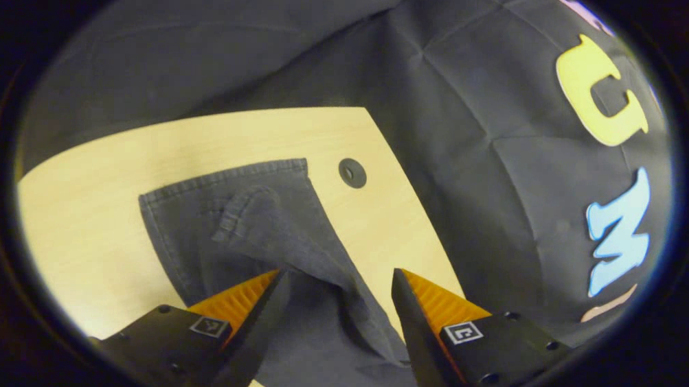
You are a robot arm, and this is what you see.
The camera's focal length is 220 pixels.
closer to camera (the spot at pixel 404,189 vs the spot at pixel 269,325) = The spot at pixel 269,325
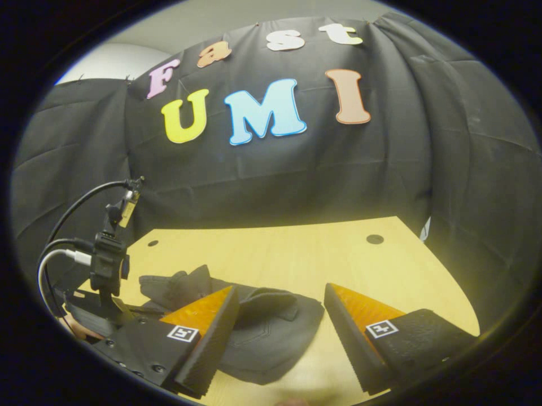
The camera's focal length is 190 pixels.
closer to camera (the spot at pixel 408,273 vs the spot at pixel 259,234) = The spot at pixel 408,273
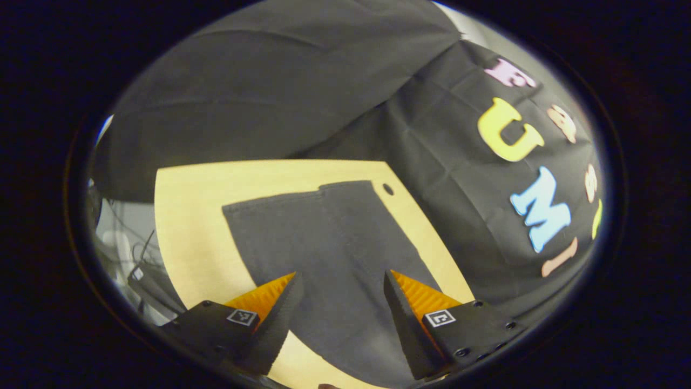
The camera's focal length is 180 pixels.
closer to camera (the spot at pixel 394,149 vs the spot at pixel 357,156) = The spot at pixel 394,149
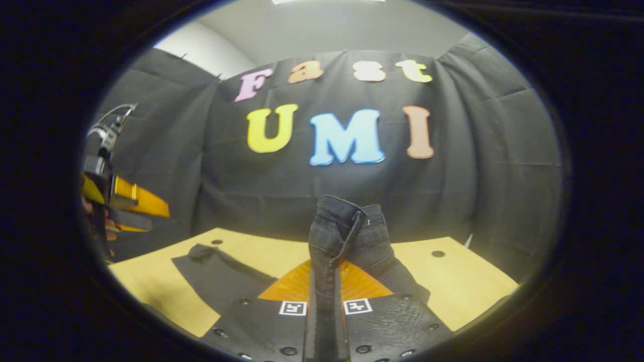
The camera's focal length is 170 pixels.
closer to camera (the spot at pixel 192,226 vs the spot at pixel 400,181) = The spot at pixel 400,181
